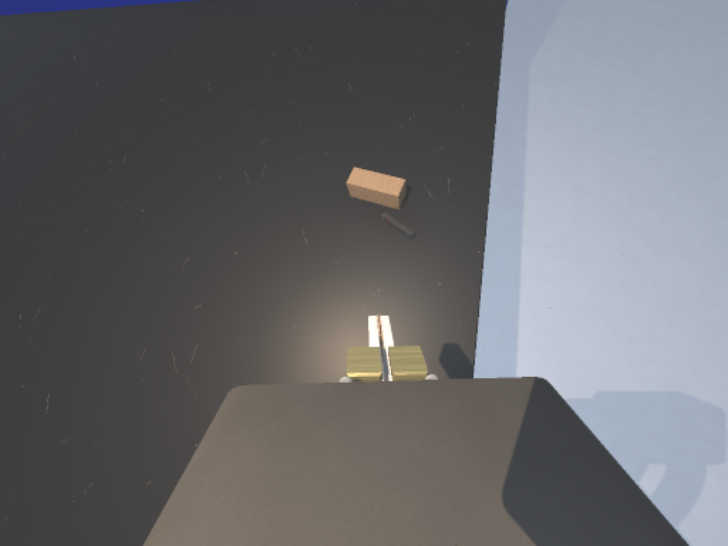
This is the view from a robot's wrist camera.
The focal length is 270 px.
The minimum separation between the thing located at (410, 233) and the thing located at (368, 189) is 0.016 m.
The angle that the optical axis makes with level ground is 69°.
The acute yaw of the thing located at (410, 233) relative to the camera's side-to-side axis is 42°.
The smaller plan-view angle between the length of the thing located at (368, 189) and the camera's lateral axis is 23°.
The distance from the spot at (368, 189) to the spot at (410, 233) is 0.085 m.
